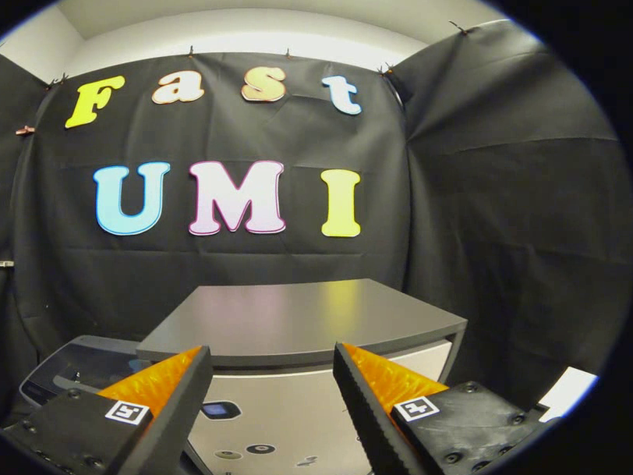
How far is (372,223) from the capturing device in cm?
116.8

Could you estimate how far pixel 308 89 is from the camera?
1095 millimetres

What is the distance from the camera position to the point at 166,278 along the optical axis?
35.84 inches

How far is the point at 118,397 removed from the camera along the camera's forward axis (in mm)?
62

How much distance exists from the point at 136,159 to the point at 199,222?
448 millimetres

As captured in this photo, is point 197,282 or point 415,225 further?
point 415,225

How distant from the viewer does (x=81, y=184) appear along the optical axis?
759 mm

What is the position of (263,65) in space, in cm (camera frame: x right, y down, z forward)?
(-21.8, -104.0, 102.1)

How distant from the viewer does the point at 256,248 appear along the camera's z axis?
3.410 feet

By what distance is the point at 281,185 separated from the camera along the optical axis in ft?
3.49

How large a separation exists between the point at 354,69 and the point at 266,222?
1136mm

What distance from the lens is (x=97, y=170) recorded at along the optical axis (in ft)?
2.58

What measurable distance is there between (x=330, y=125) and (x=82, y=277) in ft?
4.68

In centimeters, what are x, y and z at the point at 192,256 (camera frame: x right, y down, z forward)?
(-50.4, 8.9, 95.1)

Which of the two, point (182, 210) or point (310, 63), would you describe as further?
point (310, 63)

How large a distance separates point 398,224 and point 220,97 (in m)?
1.08

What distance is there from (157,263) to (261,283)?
454mm

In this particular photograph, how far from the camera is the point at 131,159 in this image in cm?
84.4

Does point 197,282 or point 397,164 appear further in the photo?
point 397,164

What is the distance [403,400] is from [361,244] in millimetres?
1094

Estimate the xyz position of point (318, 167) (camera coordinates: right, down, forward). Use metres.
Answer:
(0.017, -0.358, 1.104)
